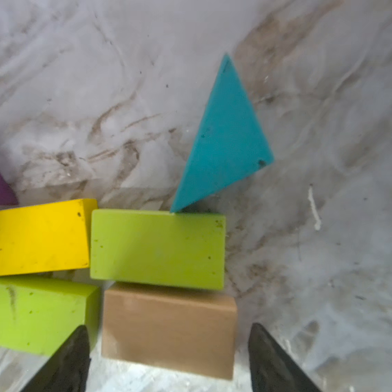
### What forward advance puts the fingertips level with the wood-coloured tan brick at (166,311) (meters)? Tell me briefly.
0.005 m or so.

### What's the horizontal offset of the wood-coloured tan brick at (166,311) from the tool tip in this view (meters)? Tell me briefly.
Roughly 0.002 m to the left for the wood-coloured tan brick at (166,311).

